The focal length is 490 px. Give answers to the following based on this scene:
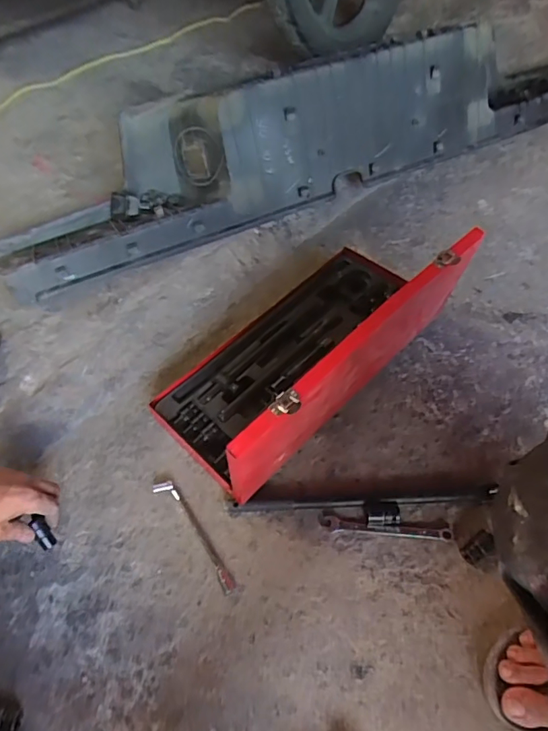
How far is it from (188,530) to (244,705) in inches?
7.87

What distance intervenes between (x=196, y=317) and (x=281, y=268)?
177 millimetres

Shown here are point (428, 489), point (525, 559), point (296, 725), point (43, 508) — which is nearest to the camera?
point (525, 559)

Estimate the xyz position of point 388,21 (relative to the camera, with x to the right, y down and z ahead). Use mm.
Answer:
(354, -1069, 1528)

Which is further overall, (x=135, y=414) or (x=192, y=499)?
(x=135, y=414)

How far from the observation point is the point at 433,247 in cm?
92.1

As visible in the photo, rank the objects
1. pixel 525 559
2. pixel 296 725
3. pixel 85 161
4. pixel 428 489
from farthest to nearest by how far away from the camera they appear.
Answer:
pixel 85 161 → pixel 428 489 → pixel 296 725 → pixel 525 559

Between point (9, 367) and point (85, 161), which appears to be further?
point (85, 161)

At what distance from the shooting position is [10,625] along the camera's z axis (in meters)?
0.58

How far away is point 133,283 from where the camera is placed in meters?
0.81

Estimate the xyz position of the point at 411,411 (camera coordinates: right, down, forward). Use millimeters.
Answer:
(199, 67, 716)

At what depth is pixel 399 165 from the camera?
40.41 inches

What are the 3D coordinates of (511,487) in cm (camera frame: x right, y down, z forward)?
(13.8, 7.1, 28.7)

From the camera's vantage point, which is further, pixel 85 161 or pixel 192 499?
pixel 85 161

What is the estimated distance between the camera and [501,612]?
0.56m

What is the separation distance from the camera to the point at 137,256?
81.8 cm

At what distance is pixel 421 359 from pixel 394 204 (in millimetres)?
404

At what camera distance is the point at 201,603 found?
58.3cm

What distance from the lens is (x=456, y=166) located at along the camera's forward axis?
1077 millimetres

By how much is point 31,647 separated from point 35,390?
1.092 feet

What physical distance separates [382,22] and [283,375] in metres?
1.35

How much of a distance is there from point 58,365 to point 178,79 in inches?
32.83

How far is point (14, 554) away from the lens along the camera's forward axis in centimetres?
62.0
